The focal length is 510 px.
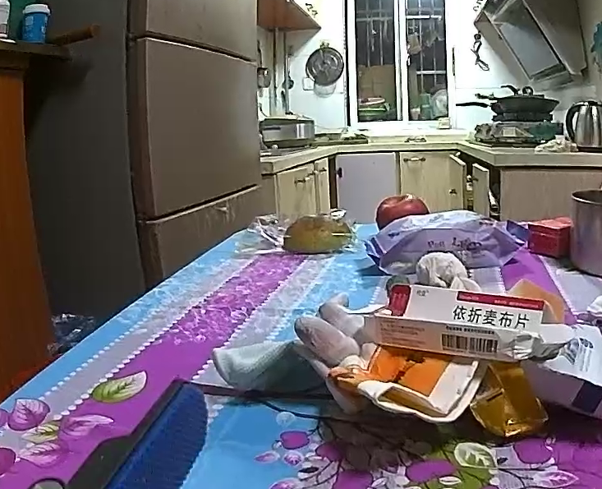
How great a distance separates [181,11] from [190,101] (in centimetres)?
19.0

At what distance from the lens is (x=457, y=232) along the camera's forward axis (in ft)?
1.837

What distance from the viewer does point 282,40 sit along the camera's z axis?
341.0cm

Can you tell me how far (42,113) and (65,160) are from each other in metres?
0.120

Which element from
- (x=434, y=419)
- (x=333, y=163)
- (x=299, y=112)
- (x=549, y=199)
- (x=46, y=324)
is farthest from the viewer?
(x=299, y=112)

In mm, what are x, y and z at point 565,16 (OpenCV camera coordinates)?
(1207, -1113, 1984)

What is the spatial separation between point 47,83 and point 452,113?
2987 millimetres

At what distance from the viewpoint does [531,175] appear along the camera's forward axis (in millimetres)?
1602

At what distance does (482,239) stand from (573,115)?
1574 mm

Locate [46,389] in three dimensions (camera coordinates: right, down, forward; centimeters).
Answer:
(-21.2, 11.3, 36.0)

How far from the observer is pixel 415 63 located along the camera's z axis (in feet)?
11.328

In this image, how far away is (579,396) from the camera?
0.772ft

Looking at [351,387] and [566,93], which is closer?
[351,387]

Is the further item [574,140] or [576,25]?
[576,25]

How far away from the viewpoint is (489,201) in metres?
1.742

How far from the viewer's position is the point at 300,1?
8.942 ft

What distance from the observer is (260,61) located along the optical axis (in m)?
3.189

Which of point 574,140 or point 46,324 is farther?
point 574,140

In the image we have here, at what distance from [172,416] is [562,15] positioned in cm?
252.4

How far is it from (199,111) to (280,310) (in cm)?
69.1

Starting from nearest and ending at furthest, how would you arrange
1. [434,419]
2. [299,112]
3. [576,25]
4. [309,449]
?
[434,419] < [309,449] < [576,25] < [299,112]

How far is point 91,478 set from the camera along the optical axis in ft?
0.264

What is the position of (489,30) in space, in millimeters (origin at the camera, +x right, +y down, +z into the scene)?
(1220, -1472, 3040)
